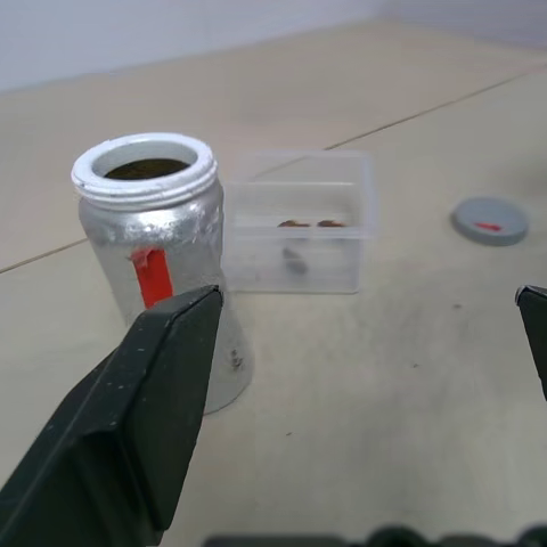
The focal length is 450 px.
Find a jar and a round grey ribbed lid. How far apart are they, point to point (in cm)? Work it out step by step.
Jar: pixel (152, 202), depth ≈ 14.3 cm
Round grey ribbed lid: pixel (489, 221), depth ≈ 31.4 cm
Gap across the image ≈ 17.0 cm
Depth gap = 31.4 − 14.3 = 17.1 cm
Total distance = √(gap across the image² + depth gap²) = √(17.0² + 17.1²) = 24.1 cm
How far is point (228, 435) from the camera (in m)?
0.192
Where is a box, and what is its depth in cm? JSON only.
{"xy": [299, 207], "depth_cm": 33.4}
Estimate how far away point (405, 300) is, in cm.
25.8
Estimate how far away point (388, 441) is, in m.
0.190
